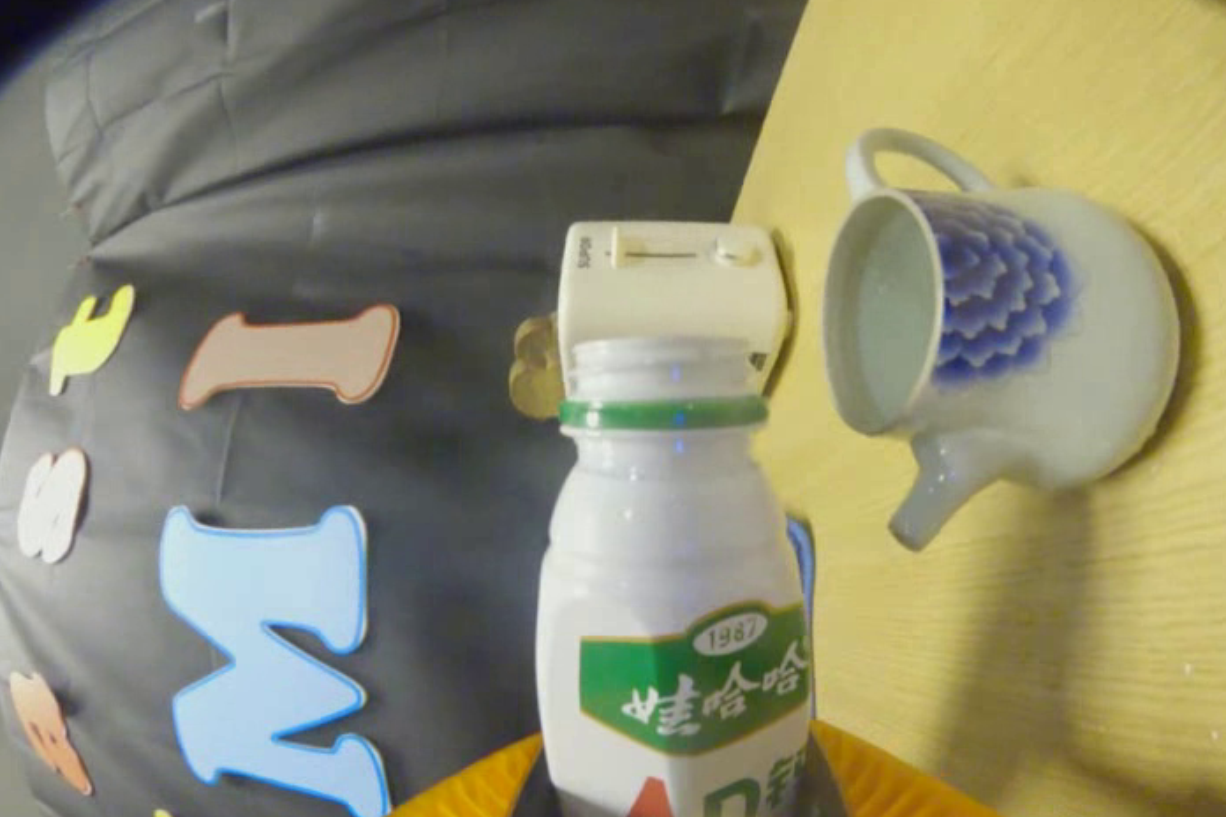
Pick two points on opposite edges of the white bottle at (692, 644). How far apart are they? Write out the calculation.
True span ≈ 4.8 cm
Edges: (538, 651), (806, 640)
Span in pixels = √((806 - 538)² + (651 - 640)²) = 268 px
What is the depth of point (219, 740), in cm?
40.6
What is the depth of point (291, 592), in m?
0.465
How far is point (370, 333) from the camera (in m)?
0.571
